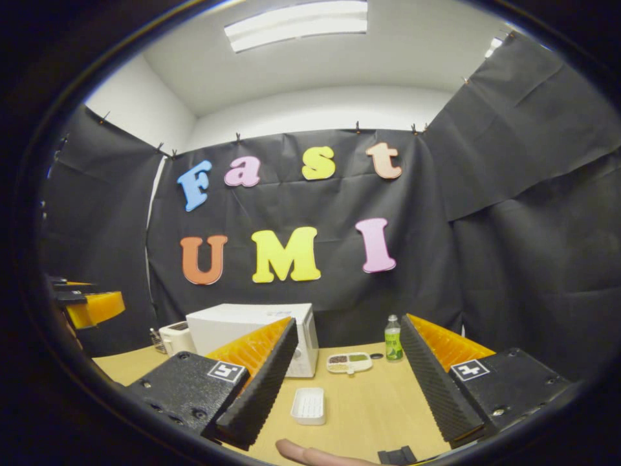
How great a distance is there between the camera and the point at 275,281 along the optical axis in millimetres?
997

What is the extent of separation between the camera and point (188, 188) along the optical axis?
109.2 centimetres

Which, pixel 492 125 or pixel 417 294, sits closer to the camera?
pixel 492 125

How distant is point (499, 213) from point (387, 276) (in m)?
0.608

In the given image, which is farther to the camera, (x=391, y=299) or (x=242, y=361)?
(x=391, y=299)

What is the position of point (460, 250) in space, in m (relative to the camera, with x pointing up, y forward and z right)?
(-0.094, 0.816, 0.729)

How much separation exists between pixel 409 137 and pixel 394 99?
935 millimetres

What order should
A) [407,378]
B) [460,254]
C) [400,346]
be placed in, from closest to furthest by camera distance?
[407,378] < [400,346] < [460,254]

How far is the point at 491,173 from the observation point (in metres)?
0.560

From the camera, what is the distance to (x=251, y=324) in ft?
1.797

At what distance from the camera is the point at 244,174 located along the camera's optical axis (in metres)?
1.148

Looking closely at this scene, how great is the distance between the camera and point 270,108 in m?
1.658

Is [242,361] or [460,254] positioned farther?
[460,254]

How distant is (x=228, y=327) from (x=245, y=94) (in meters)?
2.372

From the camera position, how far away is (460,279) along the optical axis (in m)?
0.813

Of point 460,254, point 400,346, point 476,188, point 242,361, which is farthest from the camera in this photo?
point 460,254

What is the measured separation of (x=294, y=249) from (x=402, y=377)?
2.605 ft

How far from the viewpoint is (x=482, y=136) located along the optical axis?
0.556m

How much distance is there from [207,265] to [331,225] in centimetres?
71.6

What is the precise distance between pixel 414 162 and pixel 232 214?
42.47 inches

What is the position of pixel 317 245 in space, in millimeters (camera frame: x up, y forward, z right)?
(-70, 1014, 36)

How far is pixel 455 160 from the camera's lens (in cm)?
78.5

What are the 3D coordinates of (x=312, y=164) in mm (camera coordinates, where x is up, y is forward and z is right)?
(435, 1113, 0)
